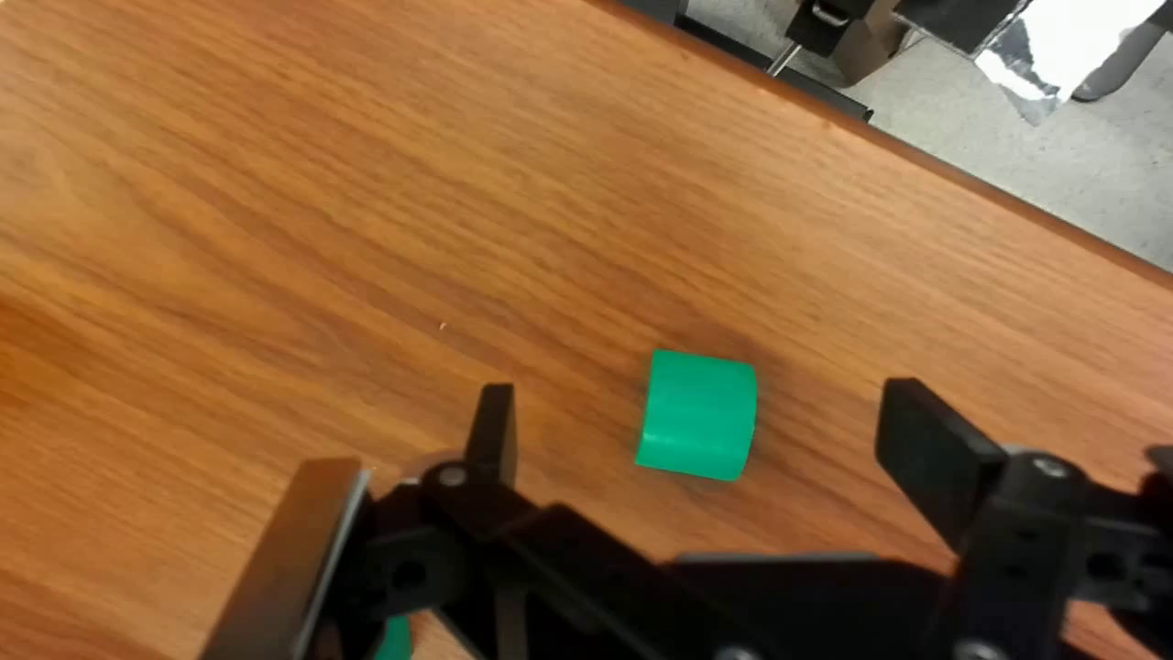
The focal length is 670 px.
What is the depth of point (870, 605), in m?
0.085
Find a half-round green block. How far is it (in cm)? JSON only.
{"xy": [696, 415], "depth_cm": 18.5}
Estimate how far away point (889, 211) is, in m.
0.192
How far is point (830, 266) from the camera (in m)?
0.195
